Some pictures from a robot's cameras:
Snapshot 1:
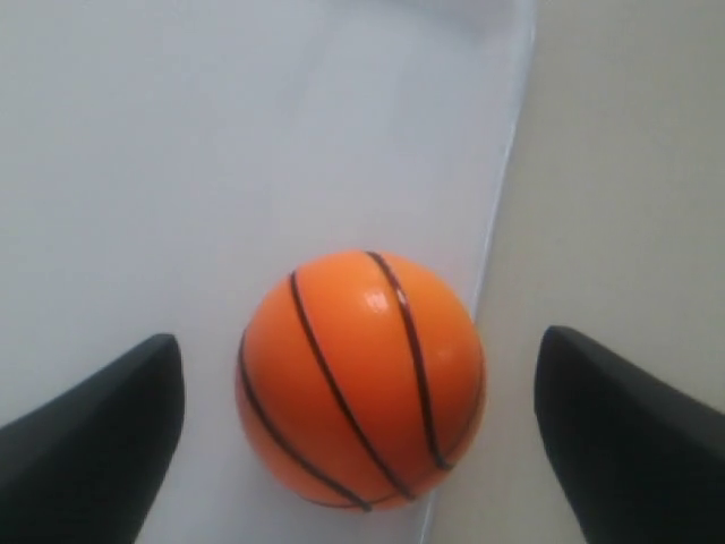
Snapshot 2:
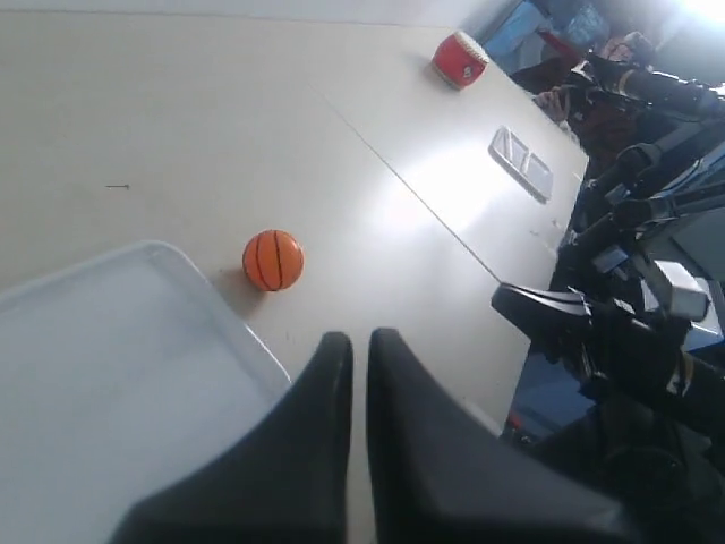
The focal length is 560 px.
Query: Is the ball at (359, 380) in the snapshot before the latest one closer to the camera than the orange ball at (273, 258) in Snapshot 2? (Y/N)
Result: Y
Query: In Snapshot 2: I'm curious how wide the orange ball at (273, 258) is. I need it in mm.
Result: 57 mm
